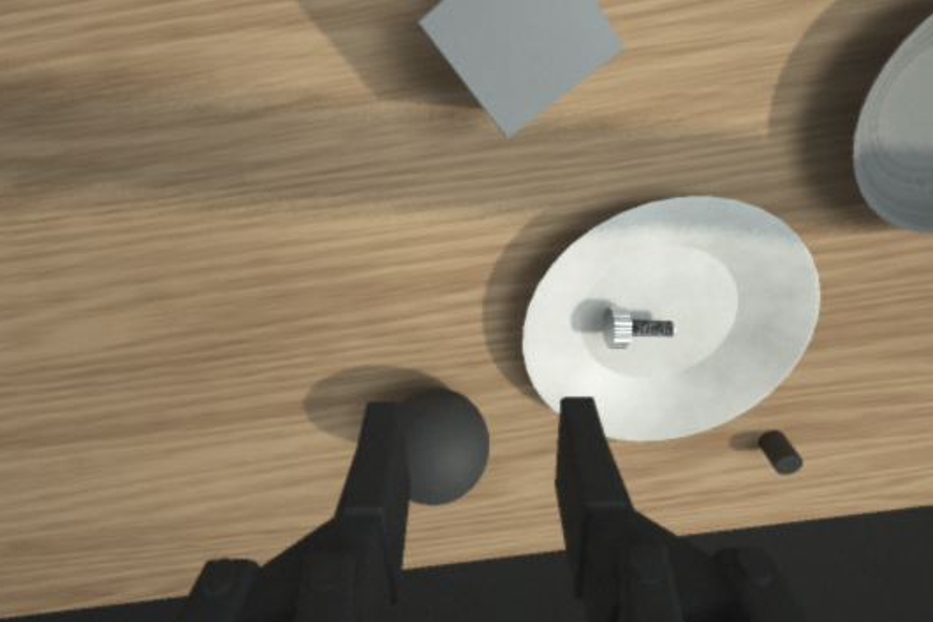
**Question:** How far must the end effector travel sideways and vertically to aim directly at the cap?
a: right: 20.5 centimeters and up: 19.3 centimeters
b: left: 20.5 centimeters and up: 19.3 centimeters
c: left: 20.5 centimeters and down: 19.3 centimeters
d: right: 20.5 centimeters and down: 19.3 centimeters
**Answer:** d

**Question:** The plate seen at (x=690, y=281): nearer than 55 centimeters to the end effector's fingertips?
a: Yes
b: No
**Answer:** a

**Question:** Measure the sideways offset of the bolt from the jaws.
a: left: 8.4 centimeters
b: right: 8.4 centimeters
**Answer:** b

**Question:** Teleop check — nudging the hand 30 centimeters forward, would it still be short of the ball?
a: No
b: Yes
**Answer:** a

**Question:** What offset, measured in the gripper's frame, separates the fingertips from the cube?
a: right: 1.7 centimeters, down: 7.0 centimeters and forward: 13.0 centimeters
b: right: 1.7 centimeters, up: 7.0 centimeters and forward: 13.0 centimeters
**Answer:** b

